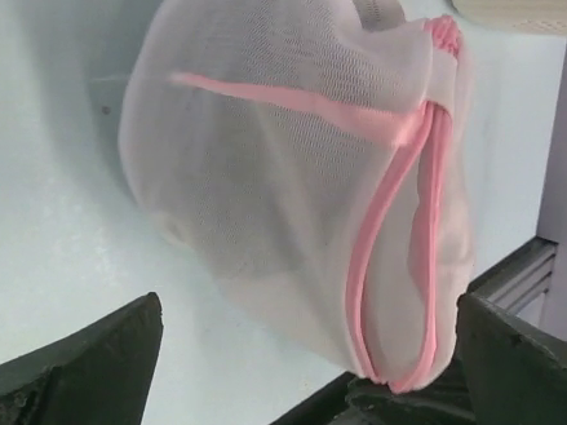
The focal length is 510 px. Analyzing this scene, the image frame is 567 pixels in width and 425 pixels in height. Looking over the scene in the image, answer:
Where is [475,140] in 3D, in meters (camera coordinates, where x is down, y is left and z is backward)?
(-0.068, -0.180, -0.468)

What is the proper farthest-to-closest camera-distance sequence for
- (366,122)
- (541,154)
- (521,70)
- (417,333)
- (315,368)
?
1. (541,154)
2. (521,70)
3. (315,368)
4. (417,333)
5. (366,122)

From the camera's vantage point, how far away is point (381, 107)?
0.146 meters

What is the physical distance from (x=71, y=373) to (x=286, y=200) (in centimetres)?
9.9

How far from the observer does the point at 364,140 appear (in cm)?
15.1

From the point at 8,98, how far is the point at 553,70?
531mm

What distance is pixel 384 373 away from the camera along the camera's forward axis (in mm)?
195

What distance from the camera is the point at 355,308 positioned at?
17.6 centimetres

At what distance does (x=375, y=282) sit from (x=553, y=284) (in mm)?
652

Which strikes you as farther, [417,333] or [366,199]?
[417,333]

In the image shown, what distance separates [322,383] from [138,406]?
298mm

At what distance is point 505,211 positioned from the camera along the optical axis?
0.555 metres

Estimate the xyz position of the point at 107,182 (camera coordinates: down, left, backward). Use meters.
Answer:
(-0.014, 0.083, -0.246)

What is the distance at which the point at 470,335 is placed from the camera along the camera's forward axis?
0.132 meters

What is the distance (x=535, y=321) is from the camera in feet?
2.378

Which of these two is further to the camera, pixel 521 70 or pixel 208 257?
pixel 521 70

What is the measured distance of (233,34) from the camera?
17.9cm

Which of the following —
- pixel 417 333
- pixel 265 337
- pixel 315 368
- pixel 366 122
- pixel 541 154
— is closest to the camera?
pixel 366 122

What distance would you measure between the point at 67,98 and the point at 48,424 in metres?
0.171

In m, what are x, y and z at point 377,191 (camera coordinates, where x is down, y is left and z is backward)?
(-0.006, -0.029, -0.155)

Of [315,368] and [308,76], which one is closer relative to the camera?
[308,76]

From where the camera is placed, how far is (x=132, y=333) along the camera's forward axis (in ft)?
0.412

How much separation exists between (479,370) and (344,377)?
32.4 centimetres
